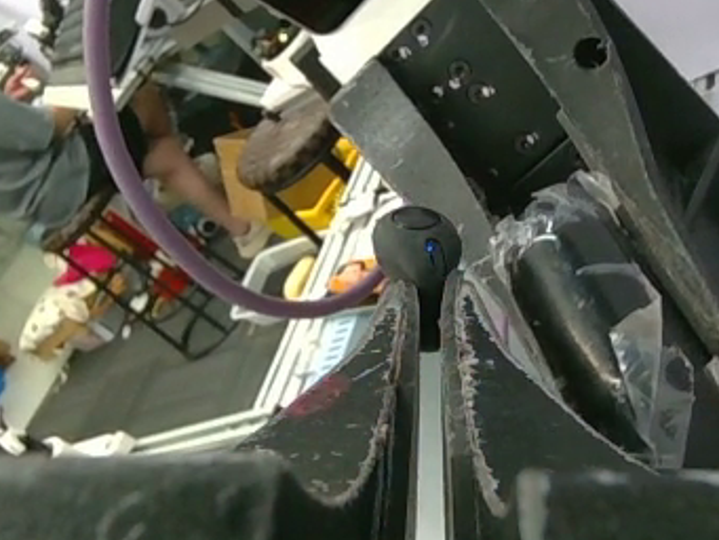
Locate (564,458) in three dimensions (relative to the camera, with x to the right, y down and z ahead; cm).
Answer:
(1.9, 1.7, 7.6)

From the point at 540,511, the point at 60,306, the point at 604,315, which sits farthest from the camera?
the point at 60,306

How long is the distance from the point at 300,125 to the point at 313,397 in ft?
5.756

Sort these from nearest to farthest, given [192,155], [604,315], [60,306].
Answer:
[604,315] → [192,155] → [60,306]

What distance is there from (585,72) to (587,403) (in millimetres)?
79

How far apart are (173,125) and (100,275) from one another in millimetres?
947

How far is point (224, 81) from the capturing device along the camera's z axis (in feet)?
10.221

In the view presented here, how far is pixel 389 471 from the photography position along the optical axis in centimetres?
7.4

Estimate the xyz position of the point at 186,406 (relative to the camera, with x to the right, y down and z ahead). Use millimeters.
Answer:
(-605, 475, 3088)

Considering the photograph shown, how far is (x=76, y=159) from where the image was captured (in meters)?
2.738

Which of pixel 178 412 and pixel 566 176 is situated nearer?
pixel 566 176

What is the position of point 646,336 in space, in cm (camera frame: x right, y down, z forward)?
(4.6, 1.1, 12.9)

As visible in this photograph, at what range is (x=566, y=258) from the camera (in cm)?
14.5

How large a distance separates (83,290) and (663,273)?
4.125 metres

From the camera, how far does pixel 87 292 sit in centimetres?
404.1

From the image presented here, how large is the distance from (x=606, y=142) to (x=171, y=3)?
750mm

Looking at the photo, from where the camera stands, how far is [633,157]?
163mm

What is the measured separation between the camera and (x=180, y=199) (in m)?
3.410

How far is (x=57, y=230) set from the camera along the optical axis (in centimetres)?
286.3

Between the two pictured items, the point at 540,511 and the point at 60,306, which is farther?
the point at 60,306

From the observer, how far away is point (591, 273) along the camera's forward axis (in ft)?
0.460

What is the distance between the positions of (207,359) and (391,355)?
316.4cm
